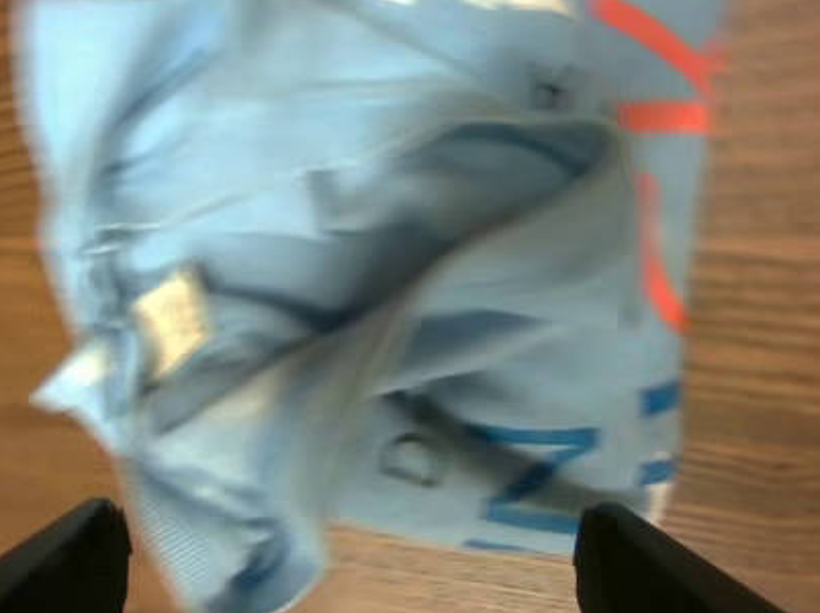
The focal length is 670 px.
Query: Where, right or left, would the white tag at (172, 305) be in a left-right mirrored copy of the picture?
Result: right
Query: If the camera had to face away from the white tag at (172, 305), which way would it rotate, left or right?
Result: right
